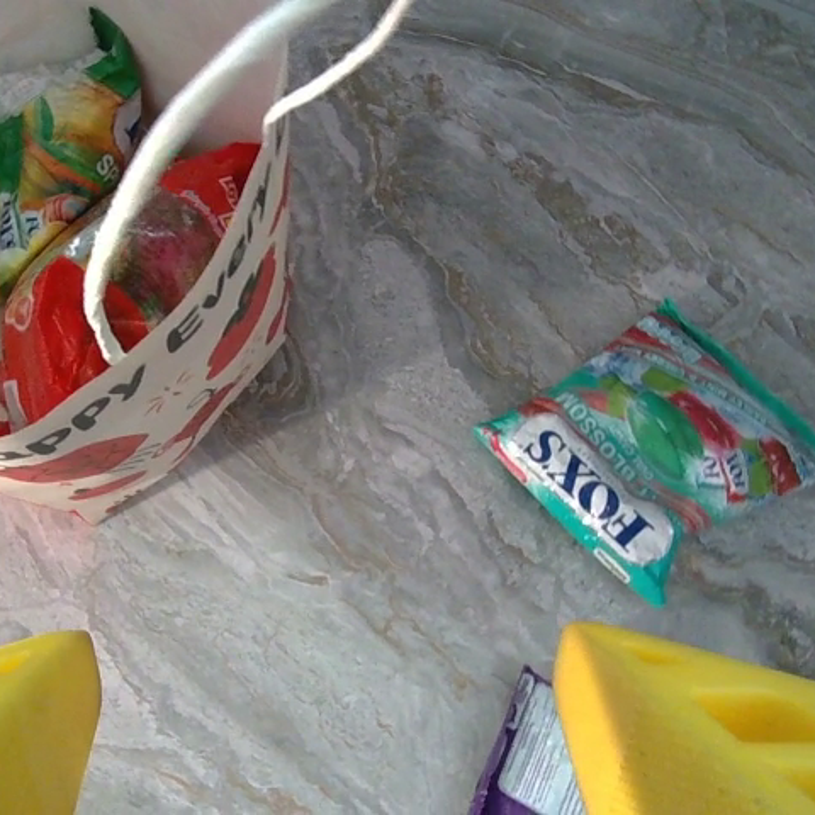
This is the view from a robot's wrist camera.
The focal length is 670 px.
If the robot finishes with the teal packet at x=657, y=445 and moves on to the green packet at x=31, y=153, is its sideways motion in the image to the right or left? Left
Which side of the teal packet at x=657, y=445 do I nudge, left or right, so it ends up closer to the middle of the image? Right
